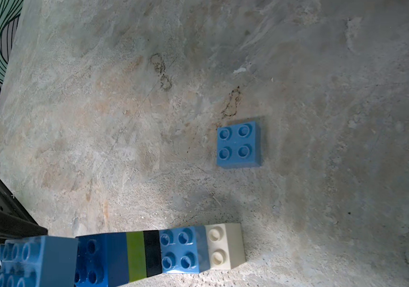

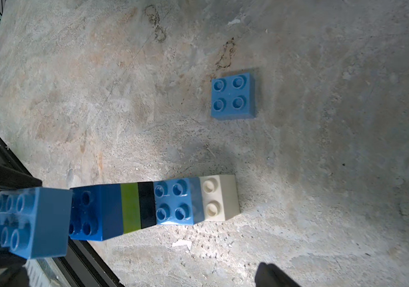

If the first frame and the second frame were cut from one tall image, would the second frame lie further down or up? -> Down
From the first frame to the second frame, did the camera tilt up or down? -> Down
